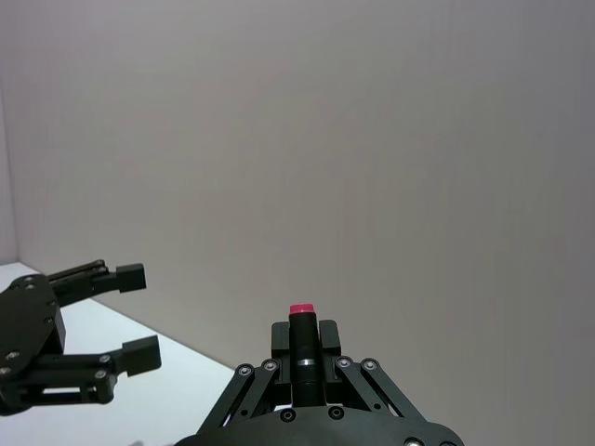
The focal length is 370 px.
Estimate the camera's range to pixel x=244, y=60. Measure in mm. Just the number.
370

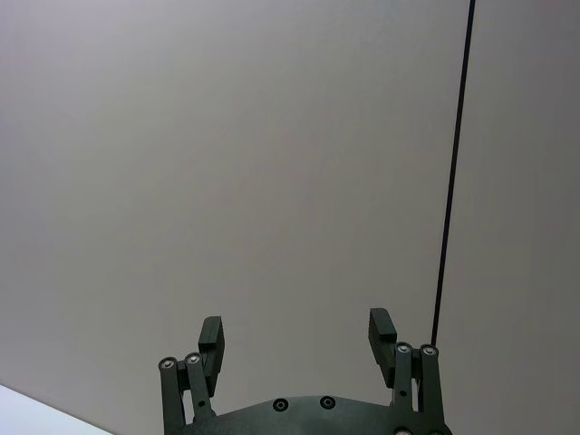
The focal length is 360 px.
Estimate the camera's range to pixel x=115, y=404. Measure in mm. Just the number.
480

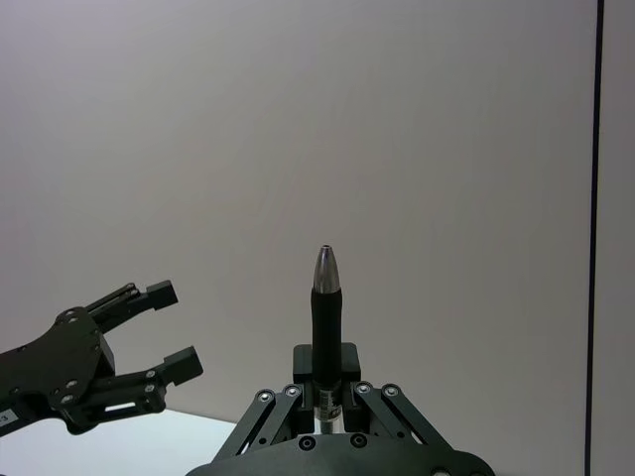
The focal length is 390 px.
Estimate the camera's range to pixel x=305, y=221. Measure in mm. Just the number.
415

